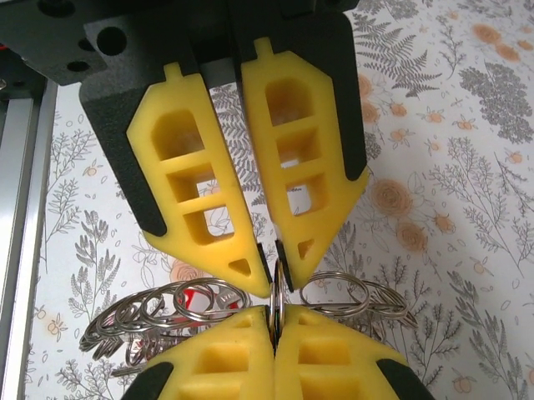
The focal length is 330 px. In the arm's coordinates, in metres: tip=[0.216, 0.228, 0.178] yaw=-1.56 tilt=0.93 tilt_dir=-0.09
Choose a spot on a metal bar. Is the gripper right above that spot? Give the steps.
Metal bar: pixel (28, 267)
Spot straight below the gripper: (242, 352)
Gap right in the picture ≈ -0.168 m
Gap up in the picture ≈ 0.062 m
Picture right, in the arm's axes = (cos(yaw), sin(yaw)) = (cos(-1.56), sin(-1.56)) = (0.011, -1.000)
Picture up, in the arm's axes = (-sin(yaw), cos(yaw)) = (1.000, 0.011)
Move = gap right × picture right + gap up × picture up = -0.168 × (0.011, -1.000) + 0.062 × (1.000, 0.011) = (0.060, 0.169) m
Target = tip + move = (0.216, 0.228) + (0.060, 0.169) = (0.276, 0.397) m
Length of the move = √(0.060² + 0.169²) = 0.179 m
Lined up (within 0.02 m)? 0.179 ≥ 0.02, so no
